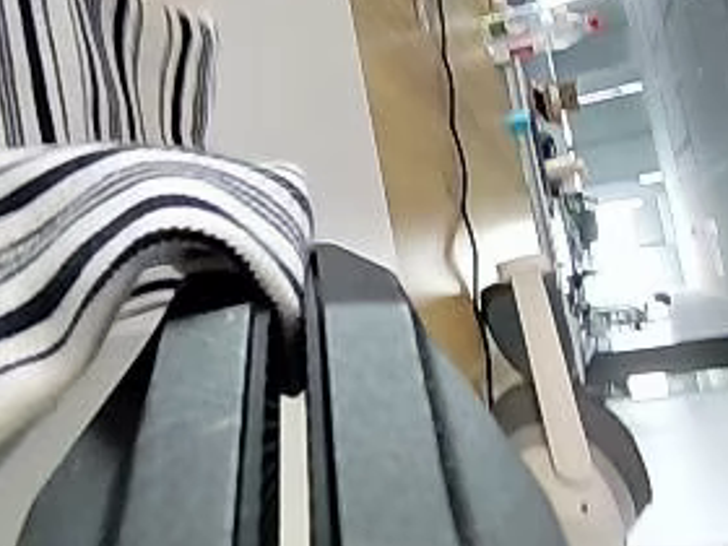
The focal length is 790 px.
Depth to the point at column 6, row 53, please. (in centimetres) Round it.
15

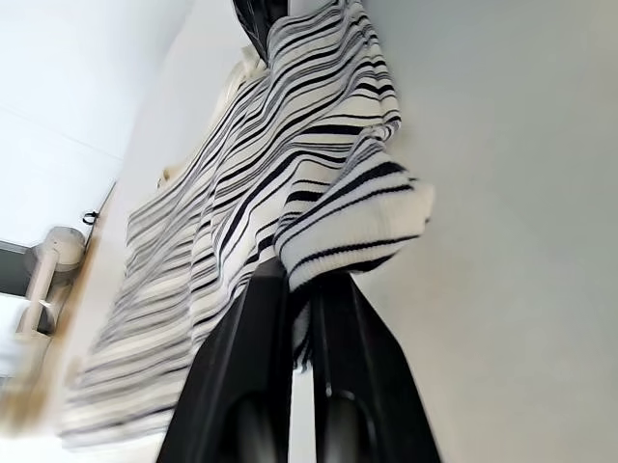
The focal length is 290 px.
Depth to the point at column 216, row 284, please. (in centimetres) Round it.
18

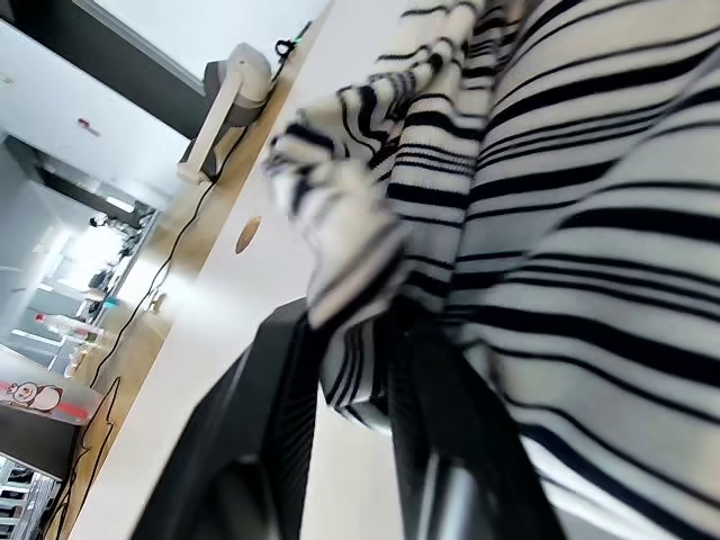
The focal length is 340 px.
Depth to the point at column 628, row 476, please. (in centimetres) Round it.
6

